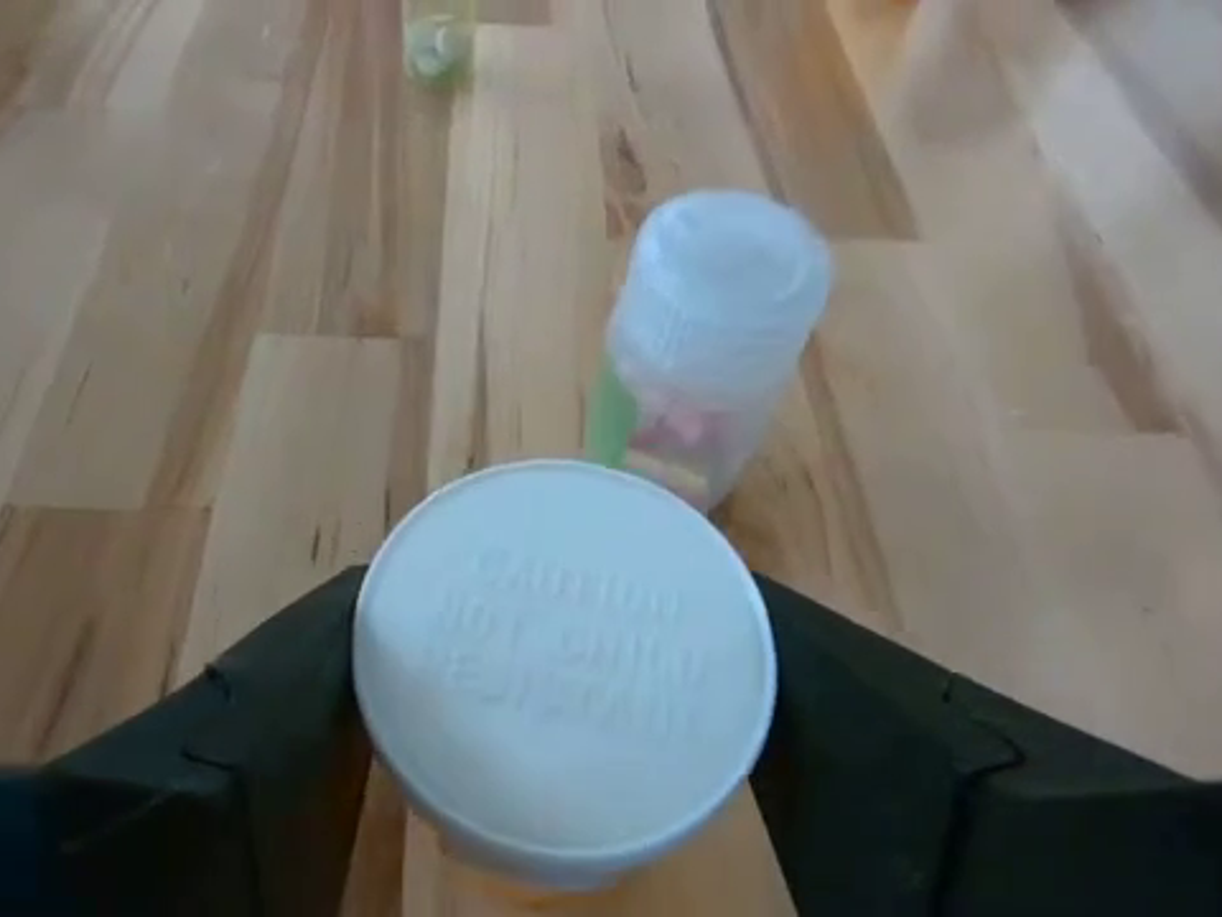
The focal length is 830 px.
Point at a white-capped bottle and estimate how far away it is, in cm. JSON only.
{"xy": [568, 668], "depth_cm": 8.5}
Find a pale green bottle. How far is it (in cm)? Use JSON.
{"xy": [701, 357], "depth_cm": 13.0}
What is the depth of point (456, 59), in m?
0.256
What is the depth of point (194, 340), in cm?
19.6
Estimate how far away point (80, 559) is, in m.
0.163
